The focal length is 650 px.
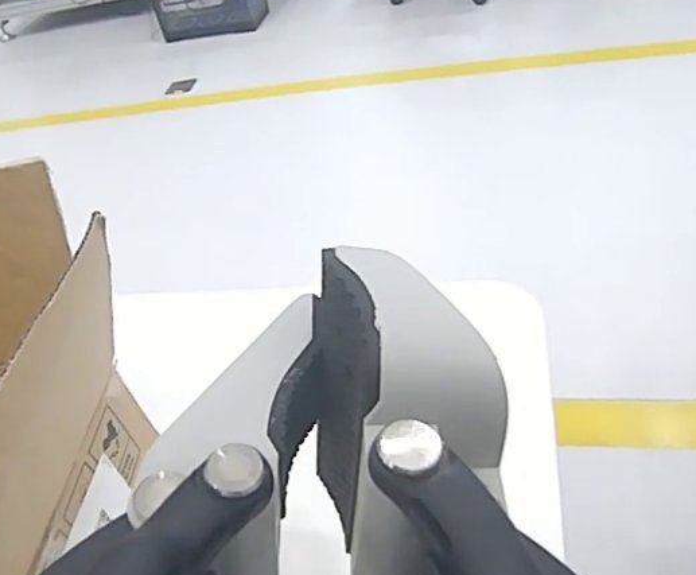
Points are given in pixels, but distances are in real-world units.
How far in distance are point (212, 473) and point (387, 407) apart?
0.096 feet

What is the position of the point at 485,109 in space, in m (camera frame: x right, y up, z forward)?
(0.413, 0.556, 2.062)

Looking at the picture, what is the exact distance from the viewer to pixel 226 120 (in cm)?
232.4

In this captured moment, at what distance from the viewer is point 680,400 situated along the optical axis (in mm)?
1187

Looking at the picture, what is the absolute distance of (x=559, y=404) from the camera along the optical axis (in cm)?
122.8

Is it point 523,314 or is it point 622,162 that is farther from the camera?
point 622,162

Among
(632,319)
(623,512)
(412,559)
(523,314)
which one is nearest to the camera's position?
(412,559)

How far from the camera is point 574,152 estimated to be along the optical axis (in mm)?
1808

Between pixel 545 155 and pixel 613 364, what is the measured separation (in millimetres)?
757

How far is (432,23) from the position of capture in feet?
8.591

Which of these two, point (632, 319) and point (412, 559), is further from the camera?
point (632, 319)

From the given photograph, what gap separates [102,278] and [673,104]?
6.499 feet

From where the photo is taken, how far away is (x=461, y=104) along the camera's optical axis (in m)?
2.103

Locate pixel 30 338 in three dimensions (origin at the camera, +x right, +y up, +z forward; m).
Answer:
(-0.119, -0.019, 0.233)

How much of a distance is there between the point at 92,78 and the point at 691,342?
265.2 cm

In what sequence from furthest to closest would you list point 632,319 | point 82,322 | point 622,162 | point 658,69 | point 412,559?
point 658,69 > point 622,162 > point 632,319 > point 82,322 > point 412,559

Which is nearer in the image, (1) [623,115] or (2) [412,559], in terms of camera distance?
(2) [412,559]

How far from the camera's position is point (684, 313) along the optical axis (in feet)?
4.382

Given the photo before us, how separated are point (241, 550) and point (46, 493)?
23.2 cm

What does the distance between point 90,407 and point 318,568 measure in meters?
0.199

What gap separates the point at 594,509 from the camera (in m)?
1.067

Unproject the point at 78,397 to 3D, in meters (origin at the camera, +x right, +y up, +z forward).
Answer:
(-0.132, -0.054, 0.304)

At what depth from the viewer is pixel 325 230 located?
1.753 meters
